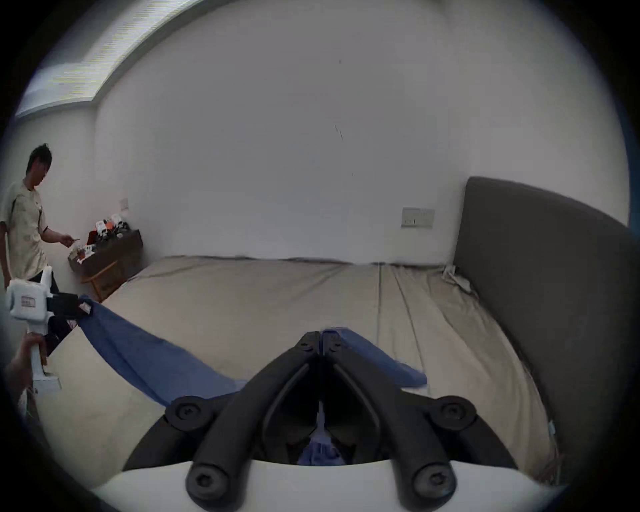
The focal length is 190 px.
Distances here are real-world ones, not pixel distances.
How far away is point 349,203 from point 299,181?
26.0 centimetres

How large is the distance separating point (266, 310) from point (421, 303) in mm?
582

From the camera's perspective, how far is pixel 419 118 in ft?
2.116

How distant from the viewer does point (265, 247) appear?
3.360ft

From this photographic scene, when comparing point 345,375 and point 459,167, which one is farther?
point 459,167

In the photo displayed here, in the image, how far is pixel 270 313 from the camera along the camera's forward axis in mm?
644

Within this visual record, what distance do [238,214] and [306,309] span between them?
65.1cm

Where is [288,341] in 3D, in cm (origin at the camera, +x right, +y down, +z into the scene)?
(-9.5, 25.4, 52.5)

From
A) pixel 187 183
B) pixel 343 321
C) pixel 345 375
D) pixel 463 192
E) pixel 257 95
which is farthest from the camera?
pixel 187 183

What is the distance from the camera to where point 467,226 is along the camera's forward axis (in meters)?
0.734

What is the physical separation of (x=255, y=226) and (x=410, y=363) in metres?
0.924

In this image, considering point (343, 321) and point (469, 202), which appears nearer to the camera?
point (343, 321)

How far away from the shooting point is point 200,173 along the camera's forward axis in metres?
0.871

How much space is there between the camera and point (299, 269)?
3.080 ft

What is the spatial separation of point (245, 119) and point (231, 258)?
78.8 cm

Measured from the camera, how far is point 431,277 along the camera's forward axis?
0.815 metres

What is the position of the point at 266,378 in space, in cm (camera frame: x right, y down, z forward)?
(-2.2, 5.0, 6.5)

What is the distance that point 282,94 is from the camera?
666 millimetres

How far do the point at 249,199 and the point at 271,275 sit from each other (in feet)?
1.349

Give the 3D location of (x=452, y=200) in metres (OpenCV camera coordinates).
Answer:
(0.674, -0.286, 0.783)

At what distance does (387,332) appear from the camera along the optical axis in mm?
541

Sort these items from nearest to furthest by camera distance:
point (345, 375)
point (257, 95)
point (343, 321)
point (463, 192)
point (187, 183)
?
point (345, 375) < point (343, 321) < point (257, 95) < point (463, 192) < point (187, 183)

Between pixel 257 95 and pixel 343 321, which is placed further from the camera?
pixel 257 95
